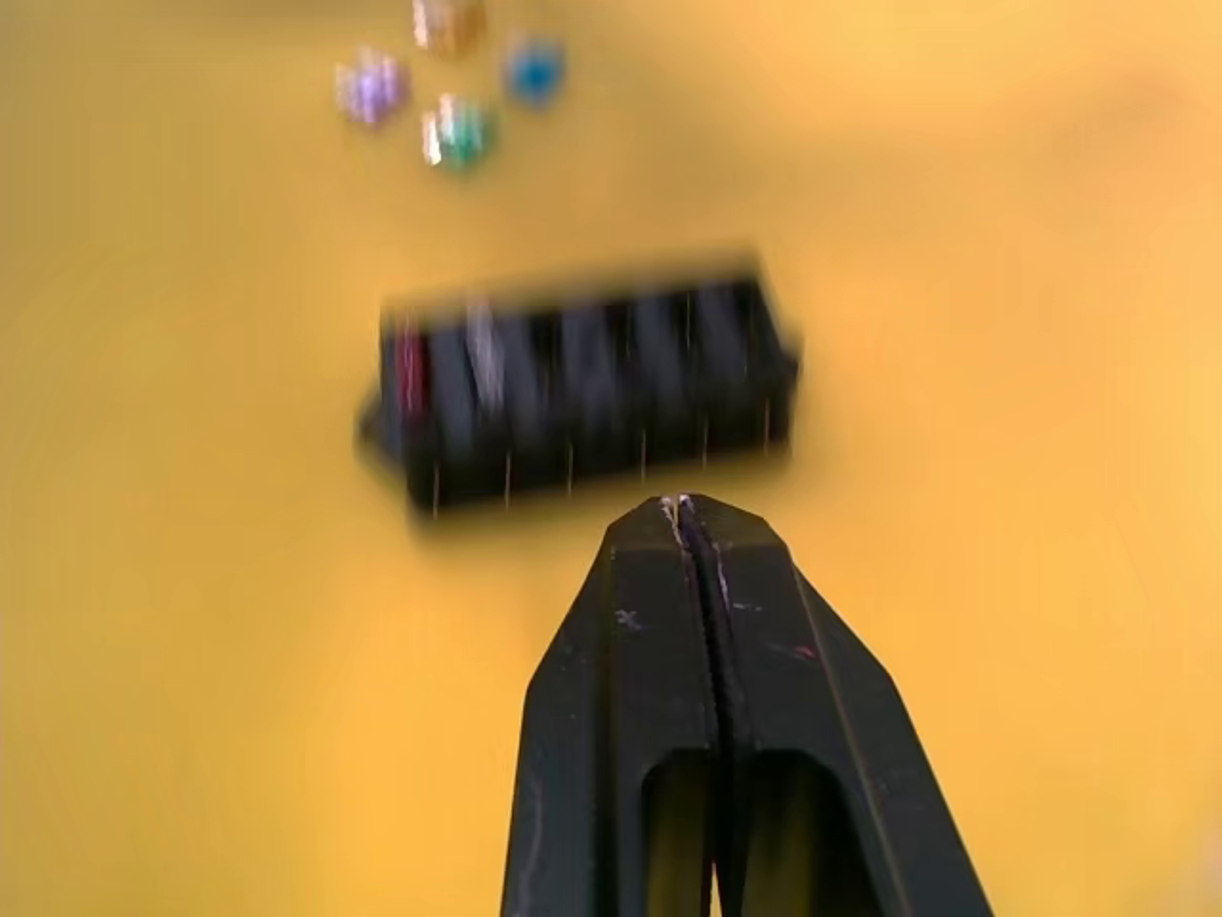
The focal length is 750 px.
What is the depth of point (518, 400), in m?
0.161
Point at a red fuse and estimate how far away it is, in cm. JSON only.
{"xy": [409, 348], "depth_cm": 16.4}
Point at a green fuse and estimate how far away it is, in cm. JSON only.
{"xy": [461, 125], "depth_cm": 23.1}
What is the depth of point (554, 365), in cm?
16.6
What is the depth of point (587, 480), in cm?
17.2
